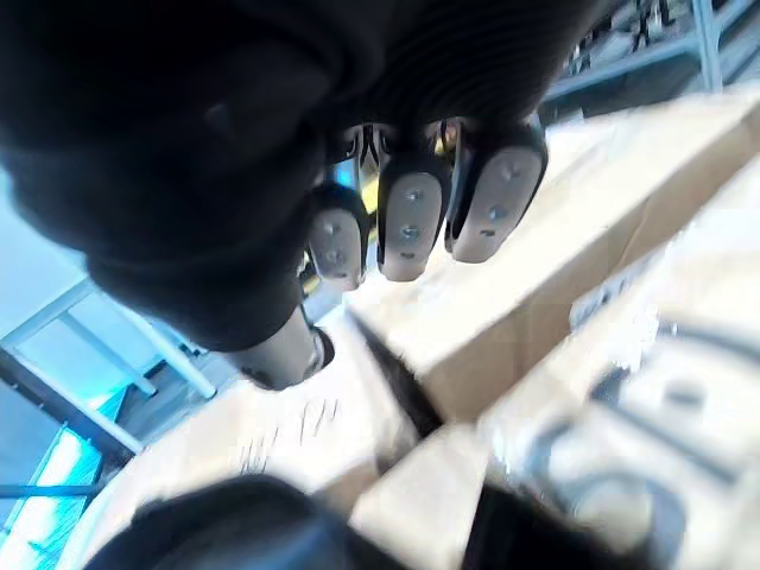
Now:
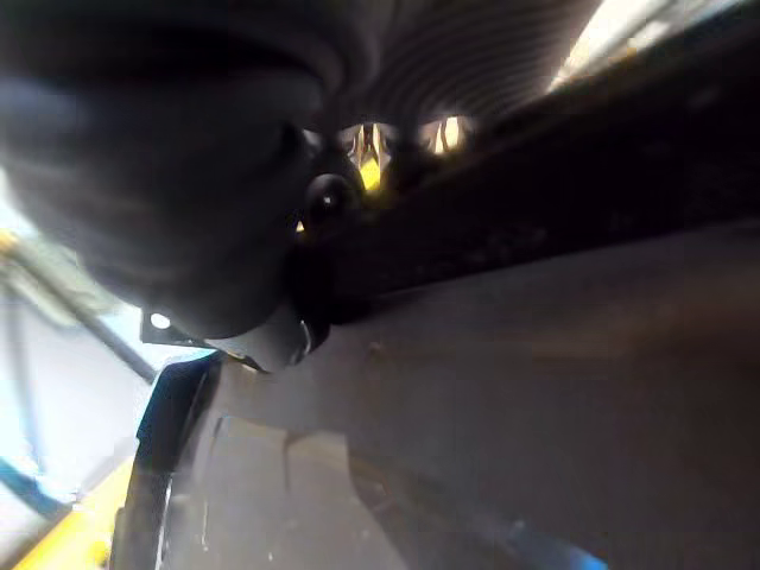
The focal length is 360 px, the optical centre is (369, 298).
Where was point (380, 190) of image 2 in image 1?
moved
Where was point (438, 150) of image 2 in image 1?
moved
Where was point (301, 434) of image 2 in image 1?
out of view
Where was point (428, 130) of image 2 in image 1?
moved
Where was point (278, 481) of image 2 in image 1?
out of view
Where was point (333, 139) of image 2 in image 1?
on the gripper
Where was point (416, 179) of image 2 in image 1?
moved
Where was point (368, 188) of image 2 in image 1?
moved
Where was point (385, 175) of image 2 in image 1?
moved
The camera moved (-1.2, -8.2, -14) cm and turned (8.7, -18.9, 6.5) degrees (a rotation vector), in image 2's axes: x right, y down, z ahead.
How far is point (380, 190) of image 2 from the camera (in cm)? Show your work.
In image 1: it moved, so can't triangulate
Estimated depth ≈ 7.3 cm
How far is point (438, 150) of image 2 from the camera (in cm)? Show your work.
In image 1: it moved, so can't triangulate
Estimated depth ≈ 7.0 cm
